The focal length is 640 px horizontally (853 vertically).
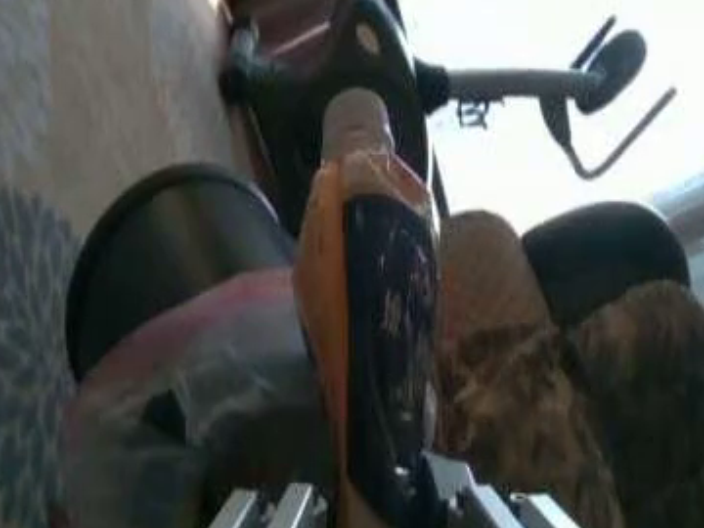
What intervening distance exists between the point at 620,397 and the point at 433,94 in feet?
3.854

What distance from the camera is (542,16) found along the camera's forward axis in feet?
9.543

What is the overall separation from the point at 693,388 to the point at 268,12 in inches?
62.89

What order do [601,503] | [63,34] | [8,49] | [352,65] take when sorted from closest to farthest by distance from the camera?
[601,503] → [8,49] → [63,34] → [352,65]

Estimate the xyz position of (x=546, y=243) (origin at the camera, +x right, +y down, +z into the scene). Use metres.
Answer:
(0.361, -0.029, 1.184)

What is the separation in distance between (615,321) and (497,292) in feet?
0.688

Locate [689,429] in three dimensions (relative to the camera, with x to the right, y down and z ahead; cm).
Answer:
(55.9, 20.6, 105.1)

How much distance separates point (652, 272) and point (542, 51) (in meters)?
2.016

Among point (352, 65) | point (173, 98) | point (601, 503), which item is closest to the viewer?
point (601, 503)

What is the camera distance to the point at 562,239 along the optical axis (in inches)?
46.05

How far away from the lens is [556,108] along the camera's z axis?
2161 mm

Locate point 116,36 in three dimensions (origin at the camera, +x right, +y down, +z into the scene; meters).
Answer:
(-0.463, -0.335, 1.245)

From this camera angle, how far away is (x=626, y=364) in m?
1.006

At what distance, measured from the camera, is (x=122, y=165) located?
114.1cm

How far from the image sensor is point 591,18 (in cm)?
291.2

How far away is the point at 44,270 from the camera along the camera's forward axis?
864mm

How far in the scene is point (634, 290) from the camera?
1.097m

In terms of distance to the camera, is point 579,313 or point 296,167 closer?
point 579,313

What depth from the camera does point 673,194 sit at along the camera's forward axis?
10.305 feet

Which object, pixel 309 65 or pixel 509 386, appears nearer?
pixel 509 386

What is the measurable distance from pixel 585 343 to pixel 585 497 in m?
0.322

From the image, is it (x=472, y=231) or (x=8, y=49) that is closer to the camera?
(x=8, y=49)

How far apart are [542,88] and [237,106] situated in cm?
95.9
